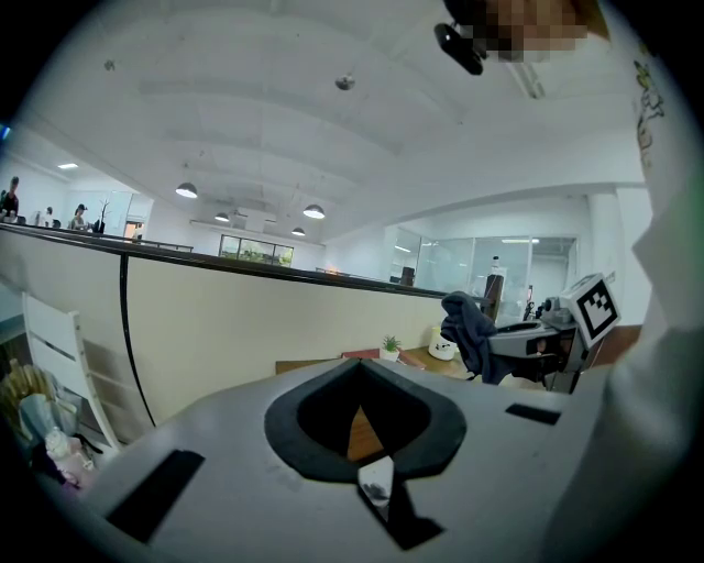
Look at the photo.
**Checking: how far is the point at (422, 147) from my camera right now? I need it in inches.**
Approximately 91.6 inches.

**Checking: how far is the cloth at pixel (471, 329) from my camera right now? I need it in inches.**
Approximately 7.8 inches.

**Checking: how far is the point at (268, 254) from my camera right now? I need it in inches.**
Approximately 196.8 inches.

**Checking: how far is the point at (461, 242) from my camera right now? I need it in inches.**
Approximately 142.4 inches.

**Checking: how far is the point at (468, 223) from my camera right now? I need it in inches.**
Approximately 130.6 inches.

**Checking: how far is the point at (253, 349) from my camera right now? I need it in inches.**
Approximately 16.6 inches.

